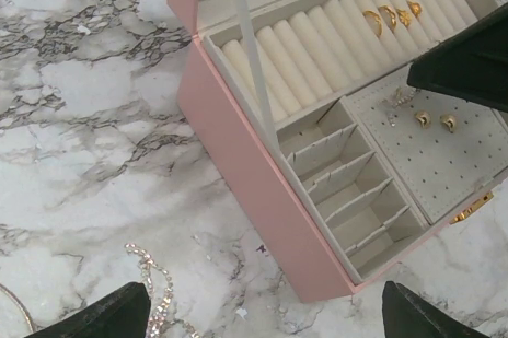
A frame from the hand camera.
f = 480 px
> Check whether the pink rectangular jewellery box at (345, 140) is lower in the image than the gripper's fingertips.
nope
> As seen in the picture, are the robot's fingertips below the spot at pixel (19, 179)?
yep
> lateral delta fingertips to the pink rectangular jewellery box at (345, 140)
1.8 inches to the right
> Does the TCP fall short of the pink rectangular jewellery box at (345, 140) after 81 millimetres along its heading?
yep
